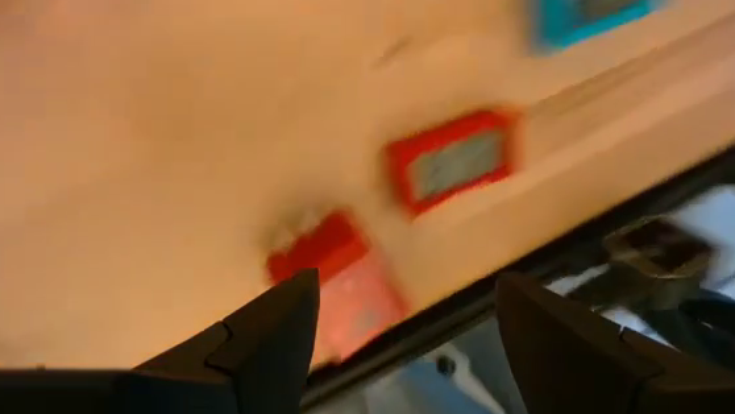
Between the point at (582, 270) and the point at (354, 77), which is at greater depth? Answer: the point at (582, 270)
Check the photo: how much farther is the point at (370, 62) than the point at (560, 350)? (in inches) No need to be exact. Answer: about 4 in
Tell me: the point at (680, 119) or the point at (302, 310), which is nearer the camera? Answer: the point at (302, 310)
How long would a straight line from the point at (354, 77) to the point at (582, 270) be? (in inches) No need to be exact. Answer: about 8 in
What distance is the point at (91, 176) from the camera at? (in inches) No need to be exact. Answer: about 6 in
